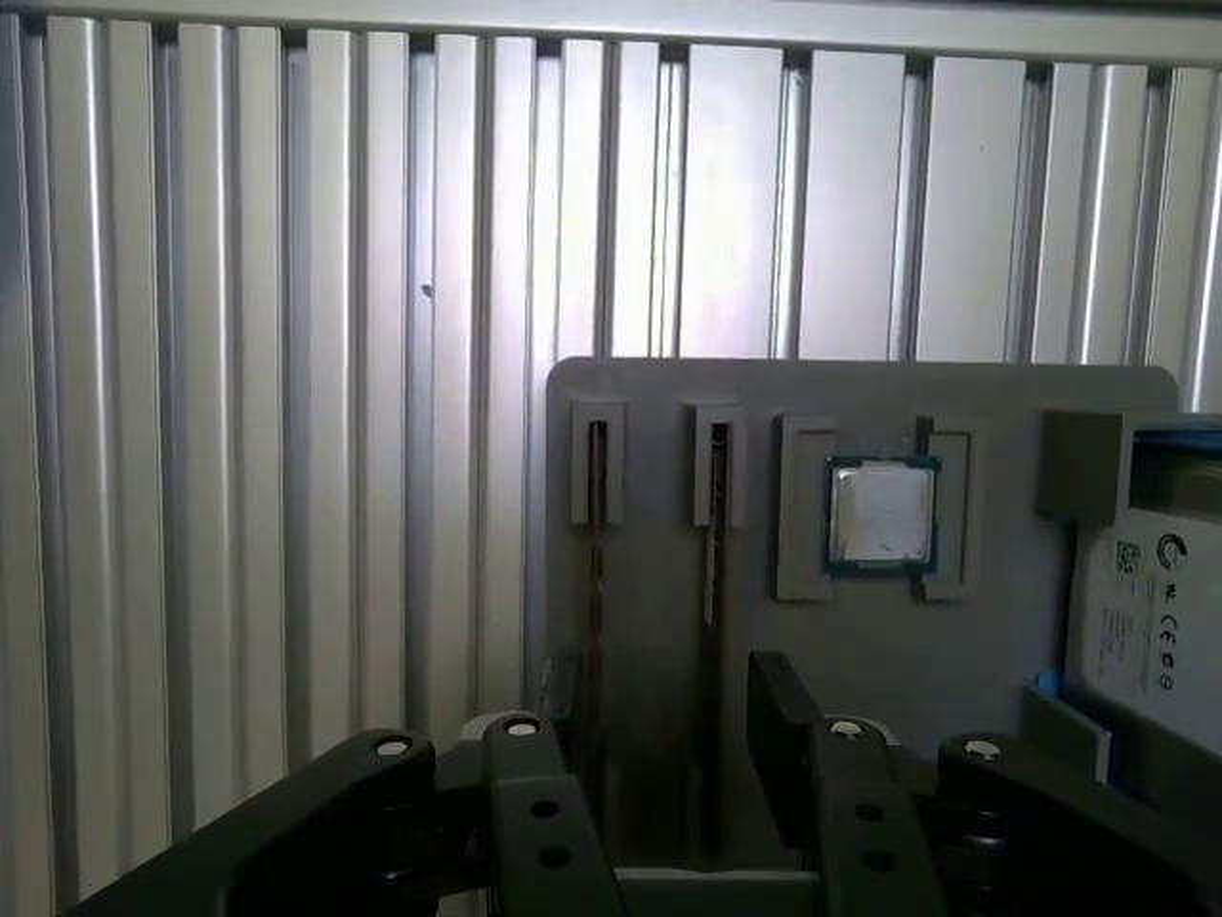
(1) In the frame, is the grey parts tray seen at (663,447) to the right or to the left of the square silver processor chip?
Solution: left
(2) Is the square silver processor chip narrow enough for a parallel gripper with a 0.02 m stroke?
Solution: nope
